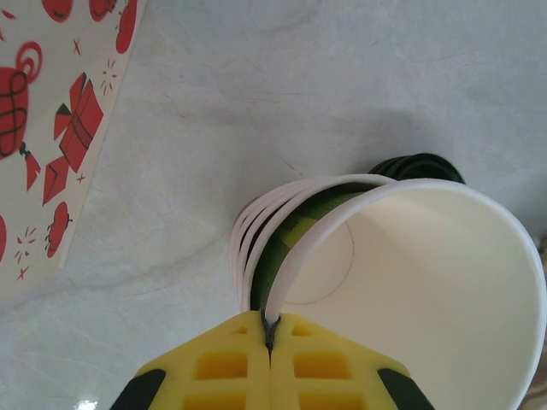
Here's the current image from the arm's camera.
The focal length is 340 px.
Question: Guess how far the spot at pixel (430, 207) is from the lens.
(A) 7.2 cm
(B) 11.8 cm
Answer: B

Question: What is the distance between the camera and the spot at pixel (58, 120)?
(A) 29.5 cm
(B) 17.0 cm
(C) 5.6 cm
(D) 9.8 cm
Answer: B

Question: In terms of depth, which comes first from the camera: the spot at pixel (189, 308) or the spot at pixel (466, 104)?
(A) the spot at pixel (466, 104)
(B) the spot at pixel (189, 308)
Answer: B

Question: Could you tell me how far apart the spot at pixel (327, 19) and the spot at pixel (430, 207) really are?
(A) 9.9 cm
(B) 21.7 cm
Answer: B

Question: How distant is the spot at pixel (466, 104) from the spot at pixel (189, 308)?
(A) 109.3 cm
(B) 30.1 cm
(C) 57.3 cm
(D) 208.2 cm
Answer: B

